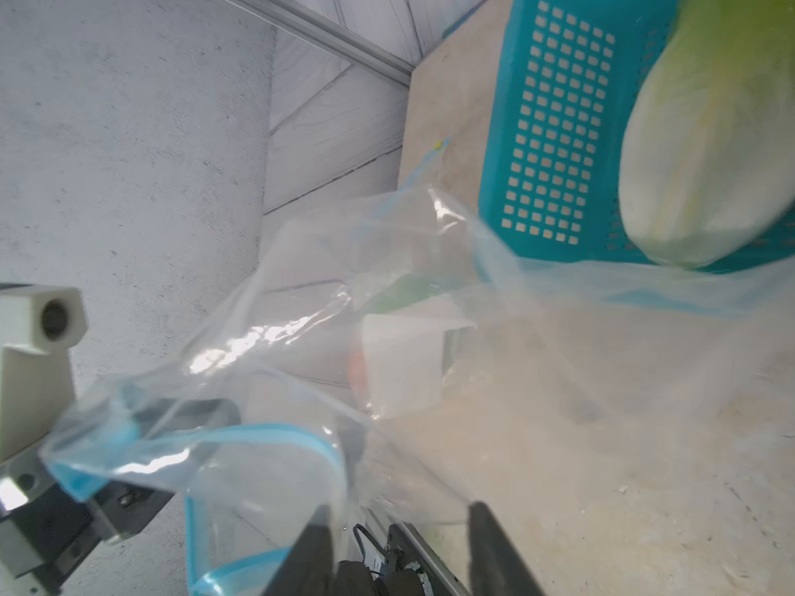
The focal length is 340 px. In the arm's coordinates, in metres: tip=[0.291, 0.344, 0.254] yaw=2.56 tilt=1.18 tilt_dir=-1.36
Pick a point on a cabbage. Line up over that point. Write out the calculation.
Cabbage: at (774, 70)
Spot straight below the gripper: (741, 457)
Error right in the picture ≈ 0.066 m
Error up in the picture ≈ 0.155 m
Picture right, in the arm's axes = (cos(yaw), sin(yaw)) = (cos(2.56), sin(2.56)) = (-0.836, 0.549)
Picture up, in the arm's axes = (-sin(yaw), cos(yaw)) = (-0.549, -0.836)
Move = error right · picture right + error up · picture up = 0.066 · (-0.836, 0.549) + 0.155 · (-0.549, -0.836) = (-0.140, -0.093) m
New position = tip + move = (0.291, 0.344) + (-0.140, -0.093) = (0.151, 0.251) m
Distance to move = √((-0.140)² + (-0.093)²) = 0.168 m
Lined up already (within 0.02 m)? 0.168 ≥ 0.02, so no
